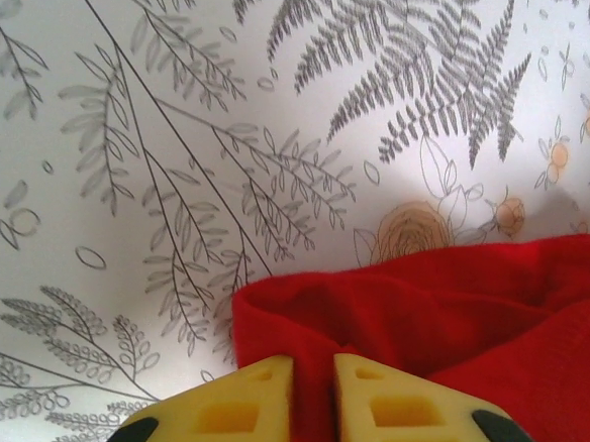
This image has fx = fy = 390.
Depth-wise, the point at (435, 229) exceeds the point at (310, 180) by 25mm.
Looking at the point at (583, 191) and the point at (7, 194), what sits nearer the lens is the point at (7, 194).
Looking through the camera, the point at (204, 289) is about 114mm away.
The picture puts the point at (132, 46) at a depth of 103mm.
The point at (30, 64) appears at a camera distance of 94mm.
